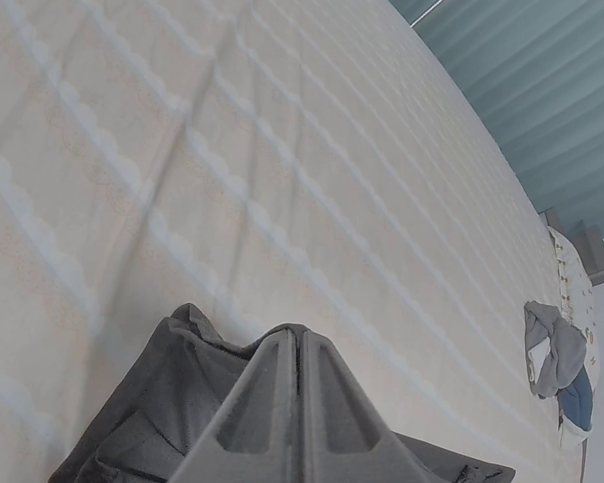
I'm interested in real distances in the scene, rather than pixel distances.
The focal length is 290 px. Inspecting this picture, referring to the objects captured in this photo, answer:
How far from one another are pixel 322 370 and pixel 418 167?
1.585 ft

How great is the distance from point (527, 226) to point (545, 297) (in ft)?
0.888

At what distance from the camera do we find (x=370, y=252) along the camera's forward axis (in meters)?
0.341

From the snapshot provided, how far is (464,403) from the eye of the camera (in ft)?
1.225

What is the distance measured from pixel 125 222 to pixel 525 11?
166.0 centimetres

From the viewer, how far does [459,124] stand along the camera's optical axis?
30.87 inches

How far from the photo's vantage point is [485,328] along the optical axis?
1.550 ft

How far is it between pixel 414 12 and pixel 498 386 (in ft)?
4.936

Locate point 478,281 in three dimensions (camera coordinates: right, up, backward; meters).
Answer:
(0.325, -0.084, -0.504)

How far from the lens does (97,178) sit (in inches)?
7.13

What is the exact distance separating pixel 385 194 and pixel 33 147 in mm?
388

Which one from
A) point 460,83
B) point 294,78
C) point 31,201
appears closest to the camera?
point 31,201

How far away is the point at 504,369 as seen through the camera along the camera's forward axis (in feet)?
1.589

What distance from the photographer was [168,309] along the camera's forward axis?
195 millimetres

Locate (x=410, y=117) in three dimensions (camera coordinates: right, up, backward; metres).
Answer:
(0.223, 0.246, -0.545)

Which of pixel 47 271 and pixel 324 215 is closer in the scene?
pixel 47 271

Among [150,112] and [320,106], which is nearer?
[150,112]

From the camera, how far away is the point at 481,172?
0.749 meters

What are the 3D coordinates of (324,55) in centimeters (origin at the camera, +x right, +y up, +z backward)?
(4.0, 30.1, -42.2)

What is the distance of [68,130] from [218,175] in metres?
0.127

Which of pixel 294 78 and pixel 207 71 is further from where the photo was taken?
pixel 294 78

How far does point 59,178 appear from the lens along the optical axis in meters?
0.164

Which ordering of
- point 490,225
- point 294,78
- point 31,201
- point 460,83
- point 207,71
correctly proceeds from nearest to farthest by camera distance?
point 31,201
point 207,71
point 294,78
point 490,225
point 460,83
